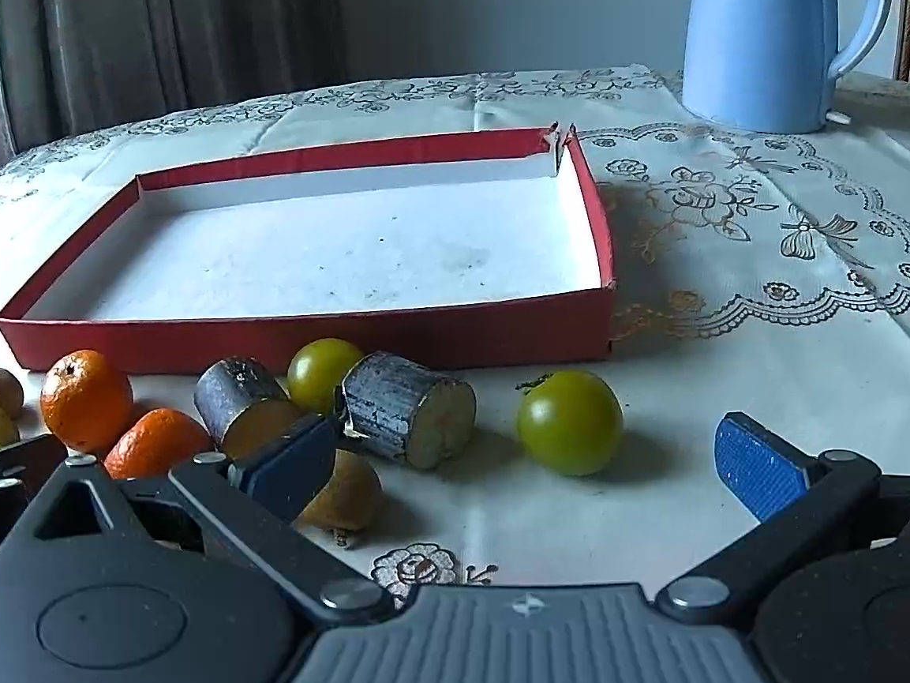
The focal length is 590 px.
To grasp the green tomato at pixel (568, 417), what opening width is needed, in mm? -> Approximately 33 millimeters.
